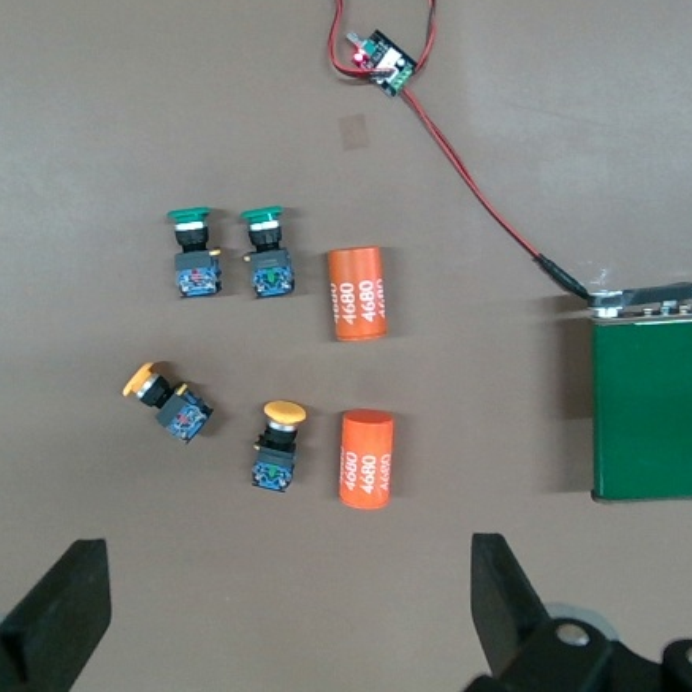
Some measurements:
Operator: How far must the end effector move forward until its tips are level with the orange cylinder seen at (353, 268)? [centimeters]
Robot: Something like 37.0 centimetres.
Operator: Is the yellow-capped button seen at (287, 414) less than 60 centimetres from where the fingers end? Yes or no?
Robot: Yes.
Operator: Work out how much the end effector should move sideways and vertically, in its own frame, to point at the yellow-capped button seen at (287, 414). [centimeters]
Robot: To line the gripper up with the yellow-capped button seen at (287, 414) in its own frame, it should move 3.2 centimetres to the left and 6.0 centimetres down.
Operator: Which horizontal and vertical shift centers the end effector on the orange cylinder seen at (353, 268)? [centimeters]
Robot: Adjust 2.8 centimetres to the right and 7.3 centimetres up.
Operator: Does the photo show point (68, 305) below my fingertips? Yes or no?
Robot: No.
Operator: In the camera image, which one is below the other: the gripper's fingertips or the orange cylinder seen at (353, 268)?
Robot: In the camera image, the gripper's fingertips are below the orange cylinder seen at (353, 268).
